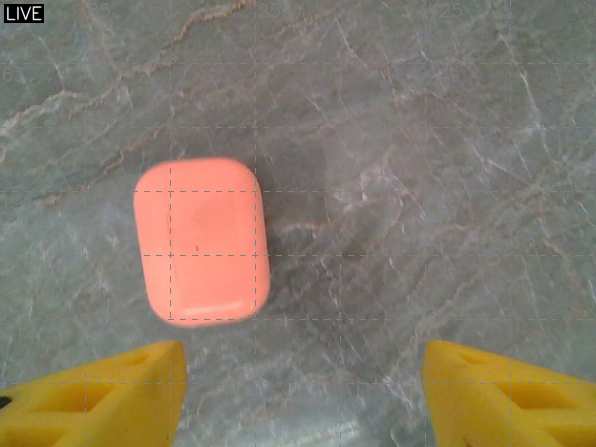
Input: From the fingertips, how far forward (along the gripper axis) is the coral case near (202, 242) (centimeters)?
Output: 4.0
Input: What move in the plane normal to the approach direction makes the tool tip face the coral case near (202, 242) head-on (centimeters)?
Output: 3.4 left; 1.1 up
